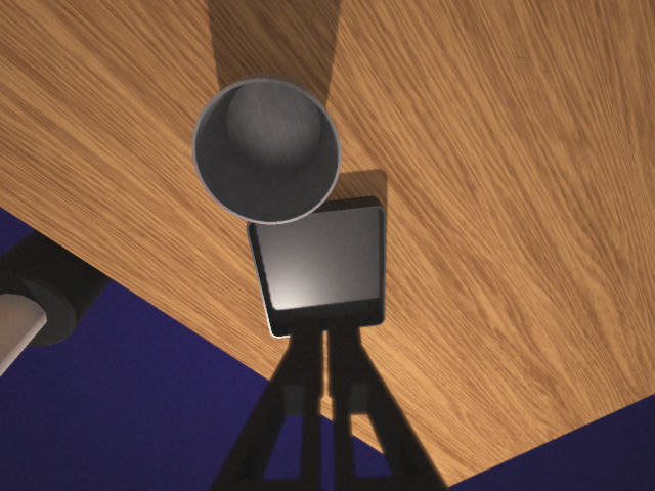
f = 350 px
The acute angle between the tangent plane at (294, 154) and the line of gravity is 90 degrees.
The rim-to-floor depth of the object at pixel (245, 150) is 81 mm.
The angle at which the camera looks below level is 58 degrees.
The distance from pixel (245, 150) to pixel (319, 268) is 130 mm.
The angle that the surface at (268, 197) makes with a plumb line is 2 degrees.
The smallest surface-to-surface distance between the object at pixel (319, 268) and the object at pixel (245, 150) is 29 mm.
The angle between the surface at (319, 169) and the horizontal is 87 degrees.
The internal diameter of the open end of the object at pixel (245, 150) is 78 mm.
